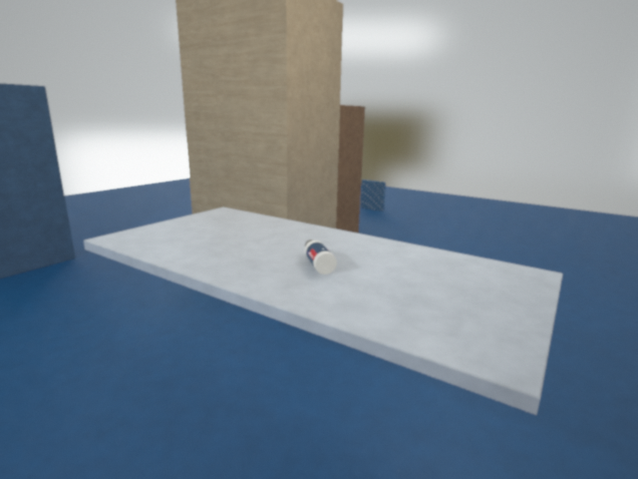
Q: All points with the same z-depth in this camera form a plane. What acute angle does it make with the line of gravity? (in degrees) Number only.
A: 18
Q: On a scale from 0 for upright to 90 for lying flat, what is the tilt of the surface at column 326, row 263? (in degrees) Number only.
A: 0
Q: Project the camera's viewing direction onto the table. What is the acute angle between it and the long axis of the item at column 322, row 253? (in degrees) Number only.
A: 16
